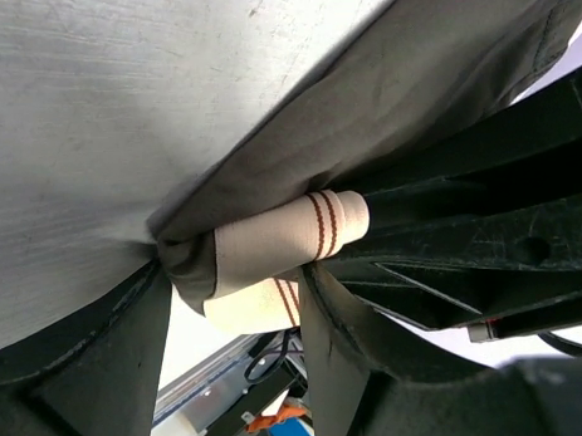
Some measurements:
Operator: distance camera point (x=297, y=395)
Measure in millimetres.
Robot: ~1088 millimetres
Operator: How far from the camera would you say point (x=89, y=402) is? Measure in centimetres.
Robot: ~7.5 centimetres
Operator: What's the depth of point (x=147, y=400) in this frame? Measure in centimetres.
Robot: ~11.6 centimetres
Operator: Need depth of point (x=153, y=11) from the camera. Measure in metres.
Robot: ~0.072 metres
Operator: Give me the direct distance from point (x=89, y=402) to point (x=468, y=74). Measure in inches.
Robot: ~6.0 inches
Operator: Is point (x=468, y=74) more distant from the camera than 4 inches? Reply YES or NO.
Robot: YES
